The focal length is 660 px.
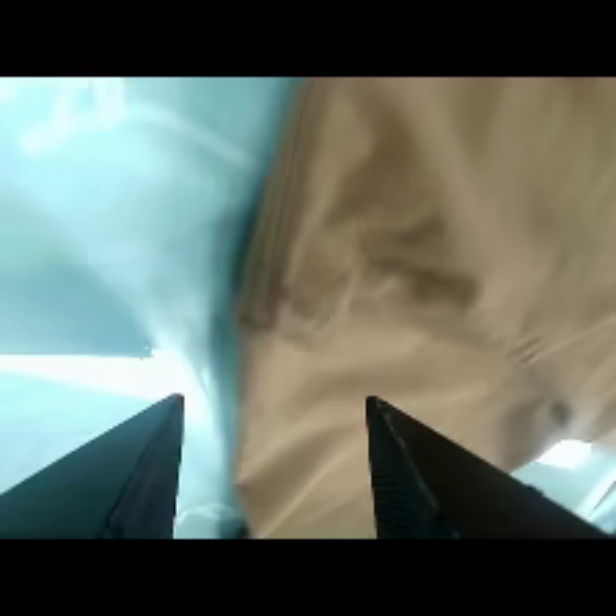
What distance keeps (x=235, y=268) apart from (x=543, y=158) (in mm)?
119

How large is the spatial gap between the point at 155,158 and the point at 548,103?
13.4 centimetres

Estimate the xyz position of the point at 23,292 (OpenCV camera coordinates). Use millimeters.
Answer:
(-59, -6, 147)

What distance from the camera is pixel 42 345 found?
0.521ft

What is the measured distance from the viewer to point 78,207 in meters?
0.141

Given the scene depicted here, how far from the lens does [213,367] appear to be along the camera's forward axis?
0.198m

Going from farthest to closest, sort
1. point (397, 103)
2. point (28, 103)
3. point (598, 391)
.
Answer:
1. point (598, 391)
2. point (397, 103)
3. point (28, 103)

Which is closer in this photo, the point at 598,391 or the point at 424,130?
the point at 424,130

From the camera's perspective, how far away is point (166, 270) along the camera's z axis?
0.540 ft

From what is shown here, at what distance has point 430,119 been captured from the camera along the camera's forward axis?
7.29 inches

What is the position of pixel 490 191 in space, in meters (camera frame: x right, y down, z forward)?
(0.068, -0.043, 0.220)

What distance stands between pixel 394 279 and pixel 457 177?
1.49 inches

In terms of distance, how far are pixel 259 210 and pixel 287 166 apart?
0.013m

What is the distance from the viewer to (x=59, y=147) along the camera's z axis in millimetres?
131

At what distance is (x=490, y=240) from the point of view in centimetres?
23.7

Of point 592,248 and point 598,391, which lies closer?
point 592,248

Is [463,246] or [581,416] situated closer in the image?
[463,246]

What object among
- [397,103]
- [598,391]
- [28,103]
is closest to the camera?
[28,103]

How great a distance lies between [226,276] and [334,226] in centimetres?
3.6

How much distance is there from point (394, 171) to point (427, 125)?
1.6cm

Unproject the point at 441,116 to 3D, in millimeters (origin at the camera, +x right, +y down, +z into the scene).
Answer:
(44, -57, 187)

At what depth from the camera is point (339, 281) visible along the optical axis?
0.671 ft

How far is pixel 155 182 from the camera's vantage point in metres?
0.148
